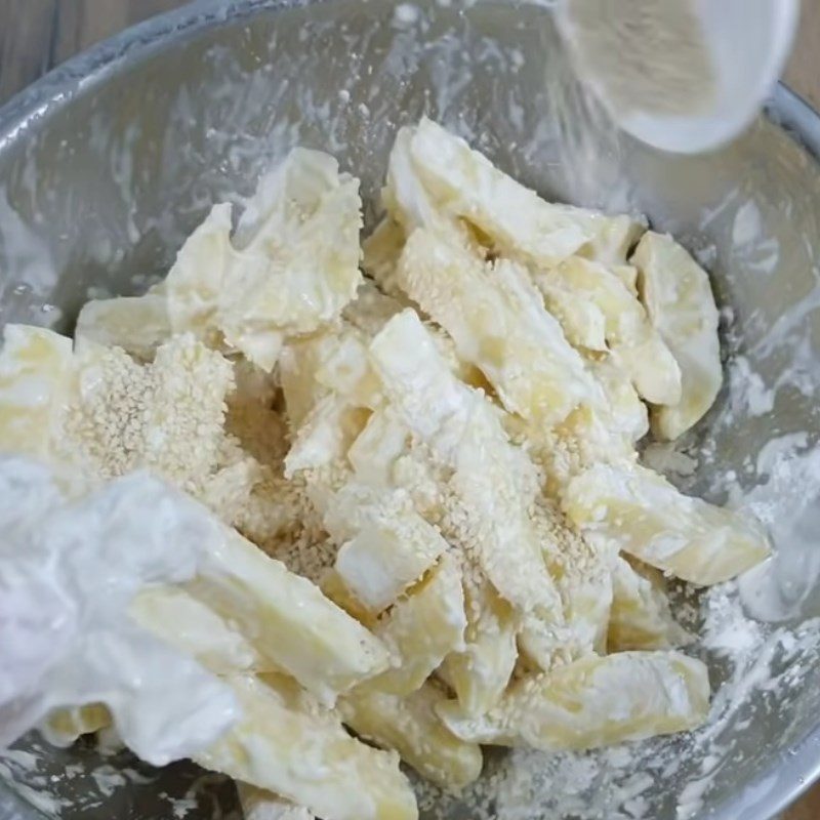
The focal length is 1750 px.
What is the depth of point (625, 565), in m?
0.456
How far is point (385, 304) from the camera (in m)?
0.487
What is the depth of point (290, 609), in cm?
40.6
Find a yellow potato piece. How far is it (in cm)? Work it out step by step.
Location: (472, 461)
Endpoints: (395, 317), (555, 615)
Apparent size = sqrt((555 - 395)^2 + (615 - 317)^2) = 338 px
Actual size ≈ 8.5 cm
Depth = focal length * actual size / apparent size = 1750 * 8.5 / 338 = 44.0 cm
